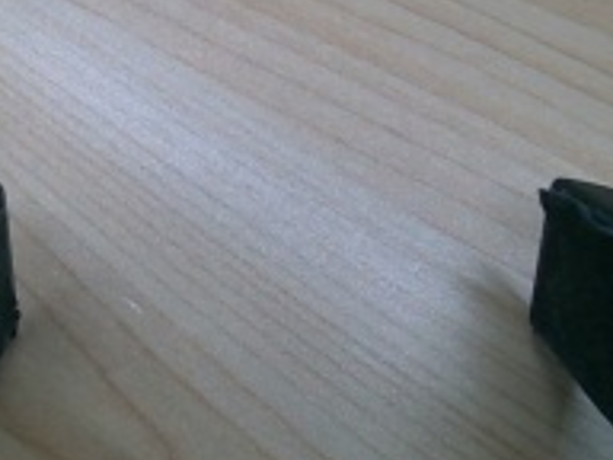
The z-distance from the camera to pixel x=512, y=330 is 113 mm.
The range from the camera to pixel x=541, y=285 is 97 mm.
The photo places pixel x=352, y=196 at a depth of 118 mm.
The depth of pixel x=470, y=445 is 105 mm.
The photo places pixel x=295, y=321 at a depth of 108 mm.
The estimated depth of pixel x=592, y=1 from the camera is 142 mm.
distance from pixel x=512, y=330 to pixel x=541, y=285 is roughly 18 mm
